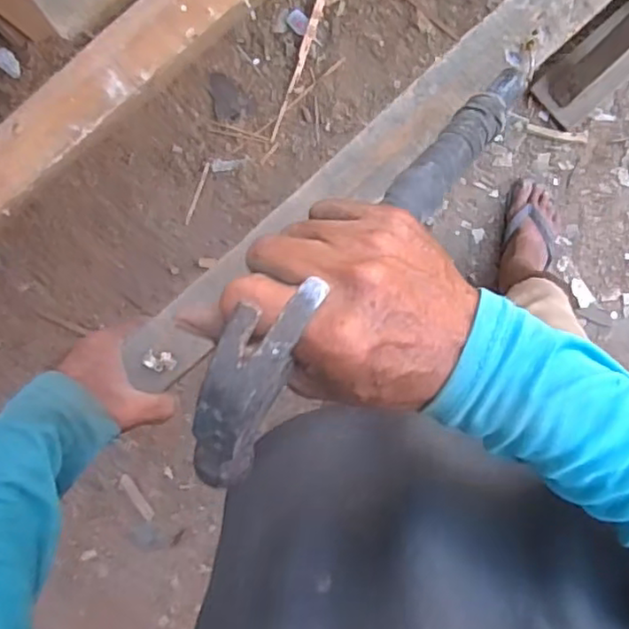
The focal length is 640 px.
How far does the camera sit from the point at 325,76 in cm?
124.0

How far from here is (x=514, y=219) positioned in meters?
1.162

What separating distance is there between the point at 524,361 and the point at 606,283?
3.380 ft

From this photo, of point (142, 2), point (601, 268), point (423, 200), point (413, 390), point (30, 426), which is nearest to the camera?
point (413, 390)

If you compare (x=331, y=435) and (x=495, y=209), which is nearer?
(x=331, y=435)

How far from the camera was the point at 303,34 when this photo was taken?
4.054 ft

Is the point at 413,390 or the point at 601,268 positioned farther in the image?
the point at 601,268

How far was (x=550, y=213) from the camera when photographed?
3.818 ft

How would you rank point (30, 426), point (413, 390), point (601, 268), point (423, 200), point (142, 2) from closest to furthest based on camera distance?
point (413, 390) < point (423, 200) < point (30, 426) < point (142, 2) < point (601, 268)

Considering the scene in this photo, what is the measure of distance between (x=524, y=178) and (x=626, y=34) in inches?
12.43

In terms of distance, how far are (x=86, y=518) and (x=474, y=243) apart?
987 millimetres

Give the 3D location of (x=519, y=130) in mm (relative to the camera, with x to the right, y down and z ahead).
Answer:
(399, -358, 1169)

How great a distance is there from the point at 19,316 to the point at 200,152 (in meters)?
0.506

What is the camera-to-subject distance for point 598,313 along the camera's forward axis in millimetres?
1204

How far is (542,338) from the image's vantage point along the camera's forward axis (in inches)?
11.47

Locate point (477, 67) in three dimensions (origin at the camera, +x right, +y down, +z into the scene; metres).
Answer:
(0.127, -0.191, 0.465)

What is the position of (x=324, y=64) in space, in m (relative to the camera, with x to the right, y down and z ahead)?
(0.024, -0.501, 1.238)

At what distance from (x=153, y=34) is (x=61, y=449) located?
33.3cm

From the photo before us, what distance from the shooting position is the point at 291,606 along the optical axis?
1.067 ft

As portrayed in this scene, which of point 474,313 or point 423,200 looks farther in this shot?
point 423,200

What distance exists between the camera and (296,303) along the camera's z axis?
0.225 meters

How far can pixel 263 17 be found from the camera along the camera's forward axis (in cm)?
124.5

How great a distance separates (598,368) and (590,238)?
3.239 ft
